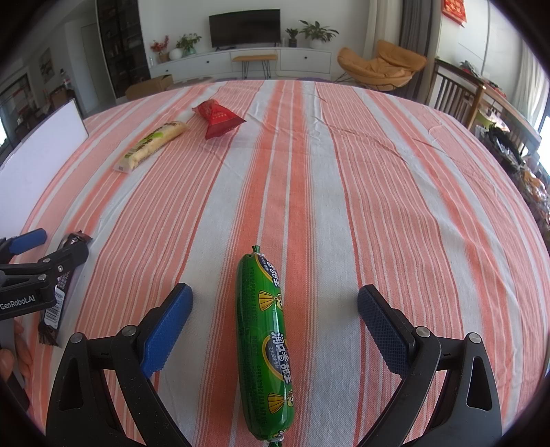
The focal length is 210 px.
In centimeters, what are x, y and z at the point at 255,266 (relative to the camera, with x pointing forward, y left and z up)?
(10.0, 0.8, -1.9)

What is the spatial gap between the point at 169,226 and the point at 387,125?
0.293m

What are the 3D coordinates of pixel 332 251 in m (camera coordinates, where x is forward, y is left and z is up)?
(0.127, -0.037, -0.015)

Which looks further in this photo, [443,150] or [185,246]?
[443,150]

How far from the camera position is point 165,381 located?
80mm

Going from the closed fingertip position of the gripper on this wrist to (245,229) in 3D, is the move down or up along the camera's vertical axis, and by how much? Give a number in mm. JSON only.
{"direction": "up", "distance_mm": 35}

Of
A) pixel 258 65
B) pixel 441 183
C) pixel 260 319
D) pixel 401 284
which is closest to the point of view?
pixel 260 319

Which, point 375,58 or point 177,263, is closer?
point 177,263

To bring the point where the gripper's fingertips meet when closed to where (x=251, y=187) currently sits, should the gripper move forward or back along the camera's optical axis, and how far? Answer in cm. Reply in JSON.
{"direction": "forward", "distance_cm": 3.4}

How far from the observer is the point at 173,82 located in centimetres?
207.7

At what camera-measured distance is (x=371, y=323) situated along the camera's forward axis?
3.40 inches

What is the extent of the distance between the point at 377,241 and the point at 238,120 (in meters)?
0.167

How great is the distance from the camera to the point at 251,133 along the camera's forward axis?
0.709ft

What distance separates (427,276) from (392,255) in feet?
0.102

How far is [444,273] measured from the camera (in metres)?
0.111

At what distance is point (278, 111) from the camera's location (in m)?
0.252

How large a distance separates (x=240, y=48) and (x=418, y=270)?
110.12 inches

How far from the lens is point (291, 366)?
89mm

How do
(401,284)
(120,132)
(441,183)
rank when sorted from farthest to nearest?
(120,132) → (441,183) → (401,284)

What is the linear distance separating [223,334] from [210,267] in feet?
0.136

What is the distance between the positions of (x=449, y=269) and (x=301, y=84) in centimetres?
40.0

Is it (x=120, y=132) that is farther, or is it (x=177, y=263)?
(x=120, y=132)

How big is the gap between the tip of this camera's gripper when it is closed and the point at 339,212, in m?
0.068

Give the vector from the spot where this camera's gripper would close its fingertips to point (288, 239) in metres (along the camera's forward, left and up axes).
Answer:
(0.005, -0.009, 0.029)

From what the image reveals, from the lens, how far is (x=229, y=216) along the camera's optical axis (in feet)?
0.481

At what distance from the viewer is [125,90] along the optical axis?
211.0 centimetres

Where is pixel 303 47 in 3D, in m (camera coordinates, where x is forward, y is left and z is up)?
(1.740, -0.351, 2.035)
